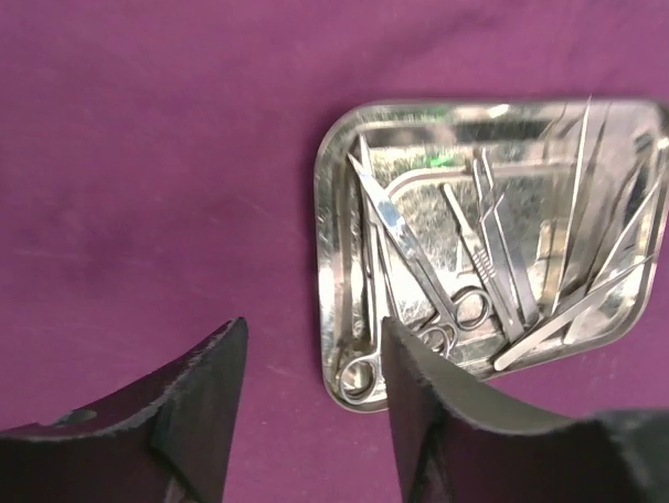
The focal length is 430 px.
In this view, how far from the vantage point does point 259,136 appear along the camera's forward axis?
0.19 meters

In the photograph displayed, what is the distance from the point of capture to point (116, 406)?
0.251 feet

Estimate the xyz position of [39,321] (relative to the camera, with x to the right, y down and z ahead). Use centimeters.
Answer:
(-12.4, 2.9, 17.9)

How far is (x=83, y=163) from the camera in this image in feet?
0.56

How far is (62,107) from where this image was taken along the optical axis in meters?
0.16

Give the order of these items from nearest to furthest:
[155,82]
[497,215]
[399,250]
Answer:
[155,82] < [399,250] < [497,215]

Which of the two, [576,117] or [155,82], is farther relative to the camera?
[576,117]

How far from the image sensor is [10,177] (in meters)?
0.16

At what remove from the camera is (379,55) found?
7.82 inches

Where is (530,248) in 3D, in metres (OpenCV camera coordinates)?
(0.120, -0.002, 0.262)

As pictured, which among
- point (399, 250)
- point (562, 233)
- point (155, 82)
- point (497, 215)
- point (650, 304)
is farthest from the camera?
point (650, 304)

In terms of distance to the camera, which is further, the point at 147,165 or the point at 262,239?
the point at 262,239

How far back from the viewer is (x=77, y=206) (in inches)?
6.81

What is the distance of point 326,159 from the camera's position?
20.0 cm

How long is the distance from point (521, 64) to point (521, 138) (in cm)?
3.9

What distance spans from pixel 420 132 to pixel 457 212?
1.94 inches

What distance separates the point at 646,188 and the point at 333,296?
228 millimetres

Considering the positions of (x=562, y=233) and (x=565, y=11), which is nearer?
(x=565, y=11)

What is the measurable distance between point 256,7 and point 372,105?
0.07 metres

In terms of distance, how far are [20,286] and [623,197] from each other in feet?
1.11

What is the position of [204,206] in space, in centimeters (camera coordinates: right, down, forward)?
(-5.7, -2.0, 19.0)

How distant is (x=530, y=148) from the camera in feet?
0.80

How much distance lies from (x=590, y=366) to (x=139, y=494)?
342 millimetres
